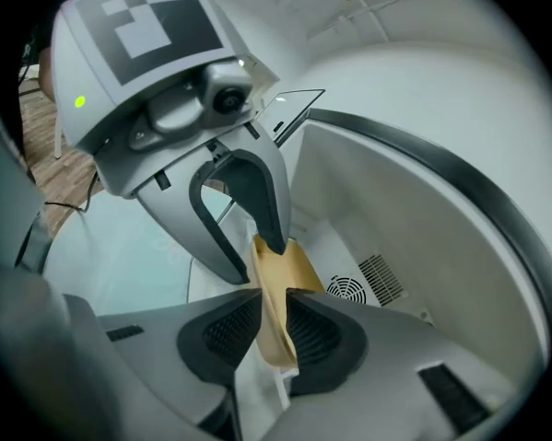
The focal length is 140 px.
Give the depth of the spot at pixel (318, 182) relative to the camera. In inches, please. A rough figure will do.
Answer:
Roughly 9 in.
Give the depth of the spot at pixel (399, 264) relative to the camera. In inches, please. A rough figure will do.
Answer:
Roughly 7 in.
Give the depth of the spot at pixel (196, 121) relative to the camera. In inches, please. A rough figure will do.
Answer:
Roughly 3 in.
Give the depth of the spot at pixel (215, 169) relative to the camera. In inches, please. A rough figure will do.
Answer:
Roughly 4 in.
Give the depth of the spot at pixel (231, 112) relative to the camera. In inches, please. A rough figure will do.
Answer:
Roughly 4 in.
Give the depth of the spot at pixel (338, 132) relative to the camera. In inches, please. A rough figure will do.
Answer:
Roughly 5 in.
